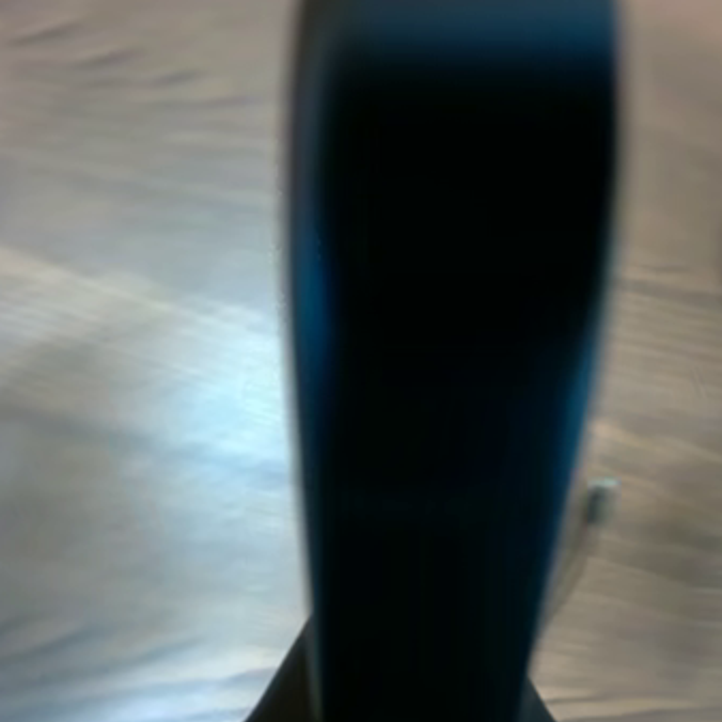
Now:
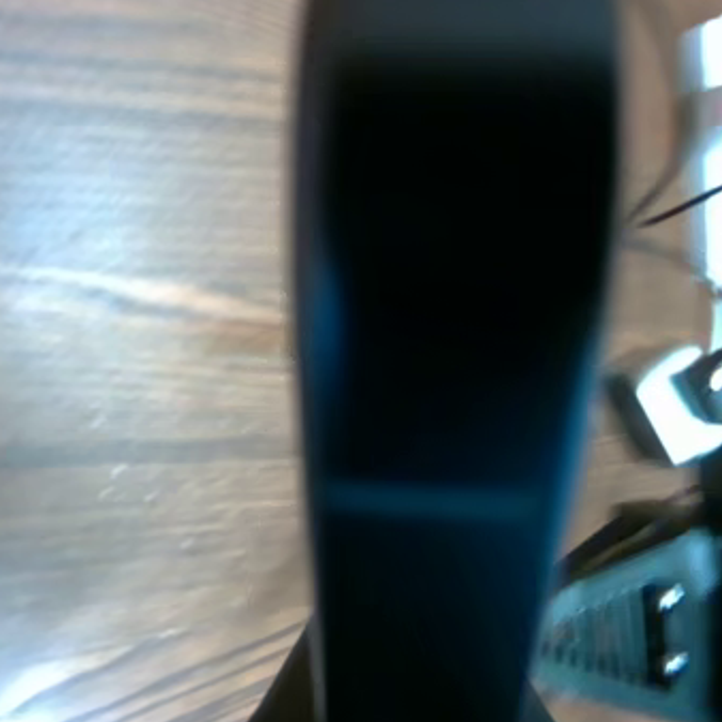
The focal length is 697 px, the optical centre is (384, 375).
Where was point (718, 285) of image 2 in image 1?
out of view
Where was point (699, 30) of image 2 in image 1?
out of view
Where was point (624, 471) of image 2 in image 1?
out of view
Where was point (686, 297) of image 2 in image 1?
out of view
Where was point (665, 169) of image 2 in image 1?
out of view
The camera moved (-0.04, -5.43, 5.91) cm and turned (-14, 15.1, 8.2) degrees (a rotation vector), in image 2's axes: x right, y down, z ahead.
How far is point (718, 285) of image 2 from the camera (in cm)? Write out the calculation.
Match in image 1: out of view, so can't triangulate
Depth ≈ 58.6 cm
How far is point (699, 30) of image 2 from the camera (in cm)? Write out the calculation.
Match in image 1: out of view, so can't triangulate
Depth ≈ 55.1 cm
